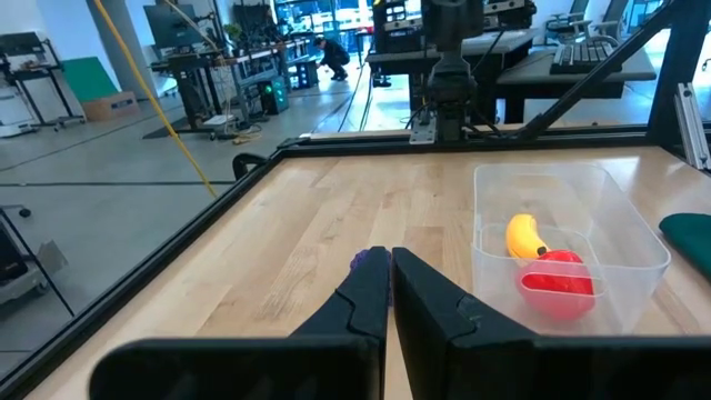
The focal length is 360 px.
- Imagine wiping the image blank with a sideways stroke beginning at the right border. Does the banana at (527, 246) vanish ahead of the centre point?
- yes
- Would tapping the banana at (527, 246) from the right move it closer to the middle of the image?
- yes
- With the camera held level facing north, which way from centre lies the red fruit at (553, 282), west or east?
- east
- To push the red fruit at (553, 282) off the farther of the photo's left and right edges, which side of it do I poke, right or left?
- right
